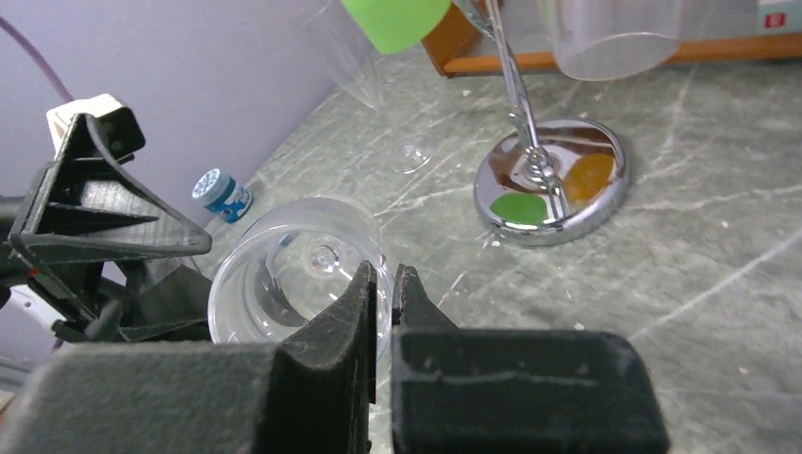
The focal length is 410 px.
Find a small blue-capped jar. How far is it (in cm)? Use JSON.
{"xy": [226, 199], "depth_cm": 64.8}
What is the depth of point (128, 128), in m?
0.32
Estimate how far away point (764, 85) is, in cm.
34.7
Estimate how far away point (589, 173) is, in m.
0.36
